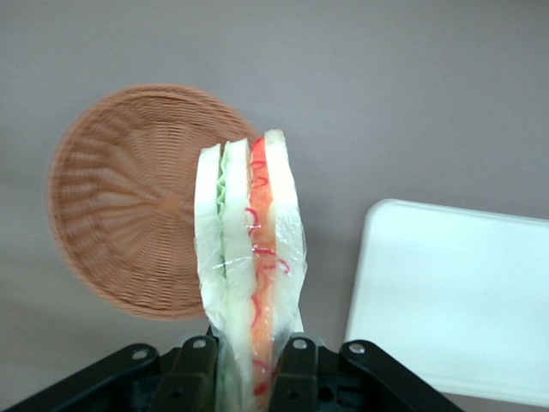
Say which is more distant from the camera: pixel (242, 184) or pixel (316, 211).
pixel (316, 211)
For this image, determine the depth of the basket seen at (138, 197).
0.450m
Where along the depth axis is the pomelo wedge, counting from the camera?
can't see any pomelo wedge
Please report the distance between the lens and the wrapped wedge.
0.135m
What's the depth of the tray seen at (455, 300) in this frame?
0.471m
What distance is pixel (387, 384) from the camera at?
0.094m
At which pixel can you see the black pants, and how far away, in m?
not in the image
